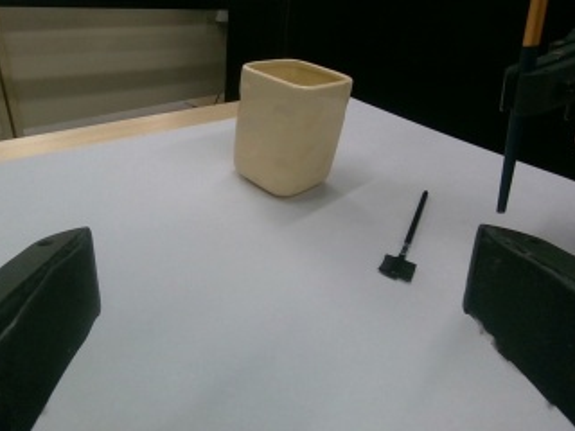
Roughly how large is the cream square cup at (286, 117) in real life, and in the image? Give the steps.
Actual size ≈ 13.8 cm
Edge pixels: (269, 193), (300, 62)
Size in the image = √((300 - 269)² + (193 - 62)²) = 135 px
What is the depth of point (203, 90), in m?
1.815
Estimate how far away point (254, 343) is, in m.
0.237
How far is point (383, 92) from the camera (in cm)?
111.1
